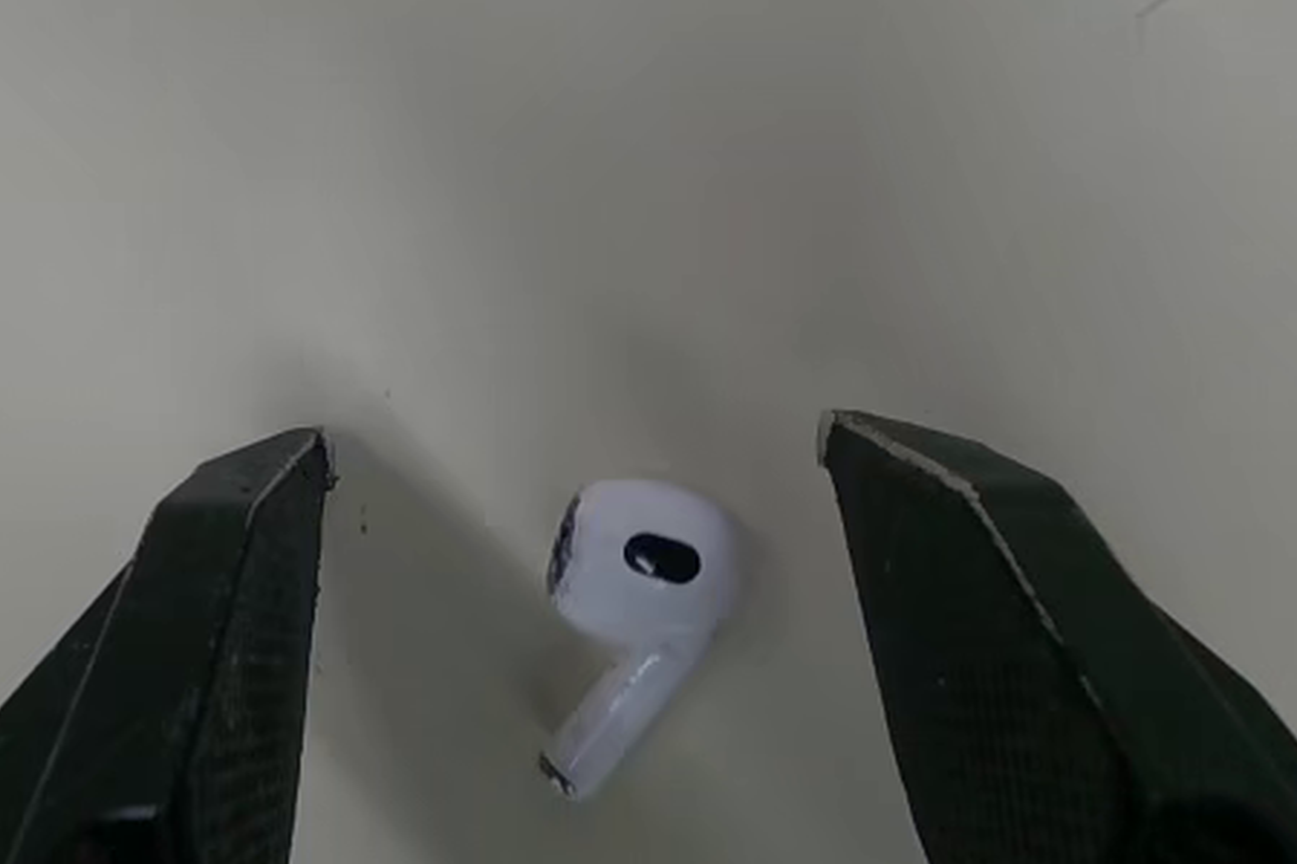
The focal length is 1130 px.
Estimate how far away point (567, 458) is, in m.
0.105
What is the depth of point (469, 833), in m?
0.106
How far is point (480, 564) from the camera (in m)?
0.106
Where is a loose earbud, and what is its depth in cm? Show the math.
Pixel: (631, 590)
Endpoints: (641, 739), (645, 482)
Size in the image = sqrt((645 - 641)^2 + (739 - 482)^2) = 257 px
Physical size: about 2.4 cm
Depth = focal length * physical size / size in the image = 1130 * 2.4 / 257 = 10.6 cm
